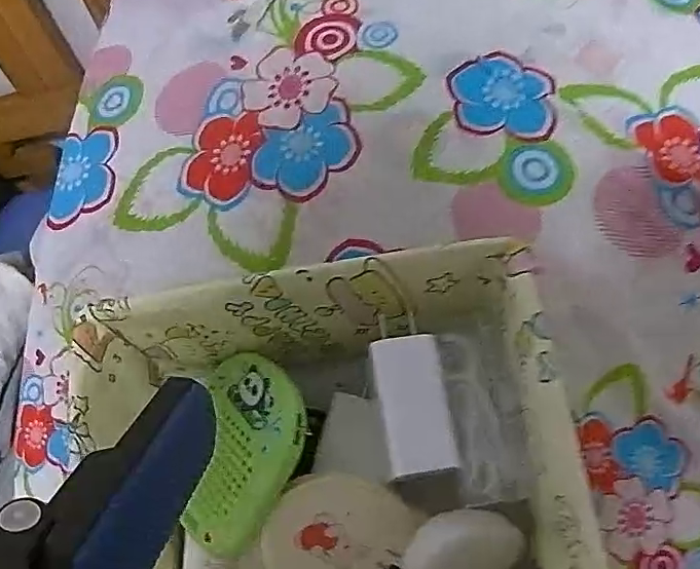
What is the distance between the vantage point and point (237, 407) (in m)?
0.284

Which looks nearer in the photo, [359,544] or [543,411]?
[543,411]

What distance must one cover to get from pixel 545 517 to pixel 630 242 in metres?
0.184

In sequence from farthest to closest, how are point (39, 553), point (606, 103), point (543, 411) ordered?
point (606, 103)
point (543, 411)
point (39, 553)

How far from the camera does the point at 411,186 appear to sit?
0.379 m

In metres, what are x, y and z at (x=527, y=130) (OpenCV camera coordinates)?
(0.114, -0.098, 0.386)

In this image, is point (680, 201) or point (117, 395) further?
point (680, 201)

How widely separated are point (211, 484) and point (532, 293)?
16.3 centimetres

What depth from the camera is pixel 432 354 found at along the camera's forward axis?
25.6cm

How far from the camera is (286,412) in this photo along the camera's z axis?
0.265m

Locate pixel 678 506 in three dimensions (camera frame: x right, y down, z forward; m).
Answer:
(0.162, 0.120, 0.280)

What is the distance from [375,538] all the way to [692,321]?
20.8 cm

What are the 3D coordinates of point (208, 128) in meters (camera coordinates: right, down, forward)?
(-0.101, -0.105, 0.426)

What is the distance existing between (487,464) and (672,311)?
149 mm

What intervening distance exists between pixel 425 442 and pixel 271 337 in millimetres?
88

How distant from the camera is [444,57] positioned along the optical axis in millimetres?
422

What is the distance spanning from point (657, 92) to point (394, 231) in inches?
8.27

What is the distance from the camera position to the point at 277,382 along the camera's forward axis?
0.898ft

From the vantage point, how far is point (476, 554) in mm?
253

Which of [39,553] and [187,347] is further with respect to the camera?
[187,347]

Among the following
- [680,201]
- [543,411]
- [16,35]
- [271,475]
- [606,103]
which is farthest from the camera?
[16,35]

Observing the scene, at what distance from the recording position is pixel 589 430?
0.304m

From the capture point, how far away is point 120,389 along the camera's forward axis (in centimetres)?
28.0
